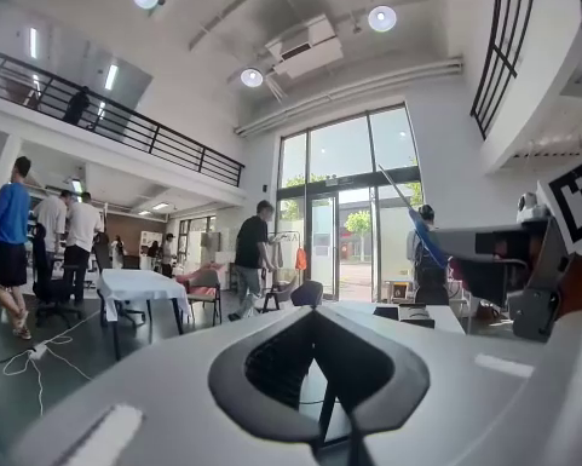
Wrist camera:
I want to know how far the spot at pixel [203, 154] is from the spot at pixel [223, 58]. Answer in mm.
Roughly 2816mm.

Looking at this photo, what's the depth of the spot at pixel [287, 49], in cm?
Roughly 253.0cm.

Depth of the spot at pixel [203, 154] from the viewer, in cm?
Roughly 430.6cm.

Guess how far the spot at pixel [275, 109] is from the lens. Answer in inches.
Roughly 190.1in.

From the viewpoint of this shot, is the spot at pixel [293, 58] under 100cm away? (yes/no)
No.

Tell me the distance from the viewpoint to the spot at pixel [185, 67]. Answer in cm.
Roughly 348.4cm.

